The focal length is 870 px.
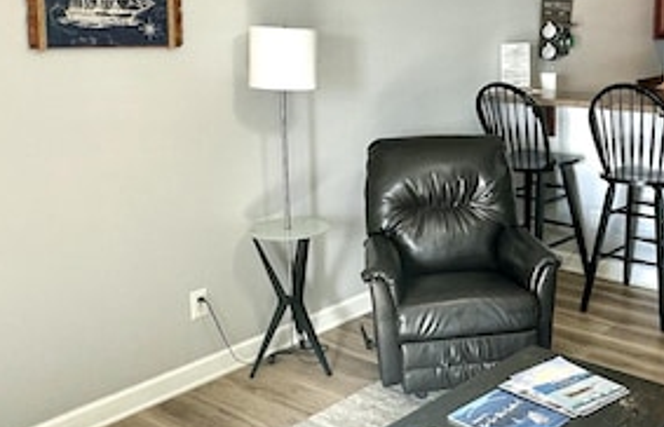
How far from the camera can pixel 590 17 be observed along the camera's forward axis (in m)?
5.95

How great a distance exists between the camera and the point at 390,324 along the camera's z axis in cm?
338

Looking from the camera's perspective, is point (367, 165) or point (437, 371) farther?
point (367, 165)

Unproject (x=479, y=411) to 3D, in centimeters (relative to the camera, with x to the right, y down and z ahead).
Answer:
(39, 52, 224)

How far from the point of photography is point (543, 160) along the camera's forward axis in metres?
4.68

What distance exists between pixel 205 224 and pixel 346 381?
0.88 meters

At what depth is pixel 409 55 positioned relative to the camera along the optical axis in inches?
179

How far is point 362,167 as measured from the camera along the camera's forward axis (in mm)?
4395

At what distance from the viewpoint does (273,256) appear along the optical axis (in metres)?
4.05

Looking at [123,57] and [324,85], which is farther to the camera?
[324,85]

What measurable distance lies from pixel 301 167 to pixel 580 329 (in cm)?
156

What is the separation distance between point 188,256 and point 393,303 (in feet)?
2.92

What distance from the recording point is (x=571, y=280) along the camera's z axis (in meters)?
4.96

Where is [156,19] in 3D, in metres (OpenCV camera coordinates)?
(-0.63, -0.72, 3.44)

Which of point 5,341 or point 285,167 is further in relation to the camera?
point 285,167

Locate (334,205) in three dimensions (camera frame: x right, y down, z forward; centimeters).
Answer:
(2, -4, 431)

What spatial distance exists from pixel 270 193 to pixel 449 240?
82 centimetres

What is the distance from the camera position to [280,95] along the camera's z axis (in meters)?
3.94

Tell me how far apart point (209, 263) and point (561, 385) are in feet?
6.10

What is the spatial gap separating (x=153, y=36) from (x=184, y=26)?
0.15 meters

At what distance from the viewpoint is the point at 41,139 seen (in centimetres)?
322
